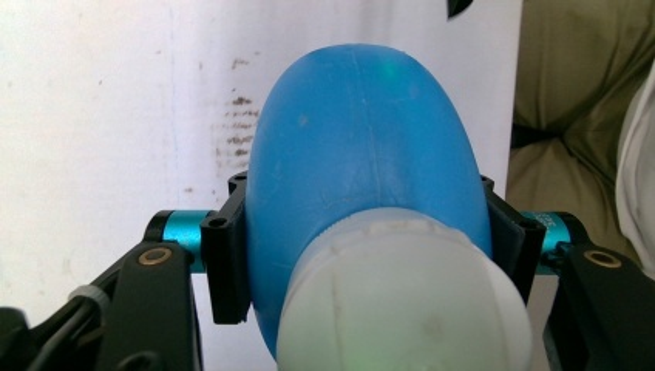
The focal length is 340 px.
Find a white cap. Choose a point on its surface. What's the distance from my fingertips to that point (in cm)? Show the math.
Where the fingertips would meet: at (356, 207), depth ~ 11.4 cm
White cap: at (402, 297), depth ~ 5.5 cm
Forward = object depth - fingertip depth = 5.5 - 11.4 = -5.9 cm
Right of the fingertips ~ 0.3 cm
Down from the fingertips ~ 1.1 cm
Total distance = sqrt(forward**2 + right**2 + down**2) = sqrt((-5.9)**2 + 0.3**2 + 1.1**2) = 6.0 cm
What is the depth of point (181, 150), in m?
0.30
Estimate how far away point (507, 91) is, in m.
0.29
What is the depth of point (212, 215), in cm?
8.8
